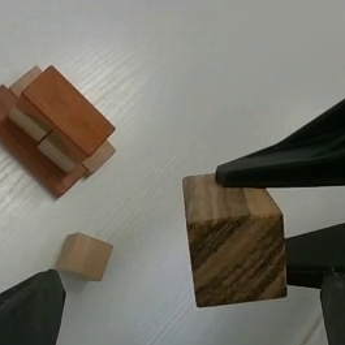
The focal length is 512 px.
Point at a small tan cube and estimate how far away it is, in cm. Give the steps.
Location: (86, 257)
Edges: (62, 249), (106, 265)
Size in pixels = sqrt((106 - 62)**2 + (265 - 249)**2) = 47 px
Physical size ~ 3.6 cm
Depth = focal length * physical size / size in pixels = 512 * 3.6 / 47 = 39.2 cm
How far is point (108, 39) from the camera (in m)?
0.44
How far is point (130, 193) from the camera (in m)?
0.43
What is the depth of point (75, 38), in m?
0.42
